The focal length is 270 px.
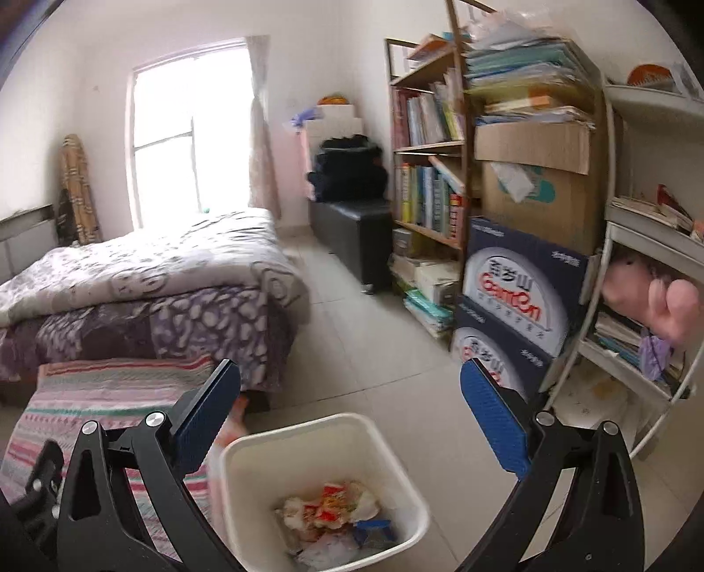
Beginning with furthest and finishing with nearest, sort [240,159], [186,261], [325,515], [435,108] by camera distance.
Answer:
1. [240,159]
2. [435,108]
3. [186,261]
4. [325,515]

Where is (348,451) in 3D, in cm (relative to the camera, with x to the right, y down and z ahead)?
(-0.6, 26.1, 37.6)

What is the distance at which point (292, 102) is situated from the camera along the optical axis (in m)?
2.031

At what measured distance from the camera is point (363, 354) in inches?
36.17

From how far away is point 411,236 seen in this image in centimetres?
106.0

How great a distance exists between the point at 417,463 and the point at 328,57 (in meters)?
2.966

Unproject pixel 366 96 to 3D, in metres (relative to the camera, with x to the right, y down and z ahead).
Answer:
(0.105, -1.469, 1.707)

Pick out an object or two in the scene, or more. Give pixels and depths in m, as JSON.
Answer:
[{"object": "floor", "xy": [374, 335], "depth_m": 1.019}, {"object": "white bin", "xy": [409, 506], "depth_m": 0.247}, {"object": "crowded bookshelf", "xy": [431, 176], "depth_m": 0.902}, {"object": "trash", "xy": [335, 519], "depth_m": 0.336}]

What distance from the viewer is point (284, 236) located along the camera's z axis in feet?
8.163

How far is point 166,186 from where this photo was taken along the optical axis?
81.28 inches

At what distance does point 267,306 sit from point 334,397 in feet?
1.098

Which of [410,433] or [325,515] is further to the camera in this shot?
[410,433]

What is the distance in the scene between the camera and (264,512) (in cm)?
33.3

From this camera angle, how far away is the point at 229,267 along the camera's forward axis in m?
0.595

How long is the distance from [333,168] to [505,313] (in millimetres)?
1416

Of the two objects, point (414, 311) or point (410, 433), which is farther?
point (414, 311)

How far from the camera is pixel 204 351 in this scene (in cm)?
50.6

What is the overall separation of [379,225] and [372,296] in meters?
0.345
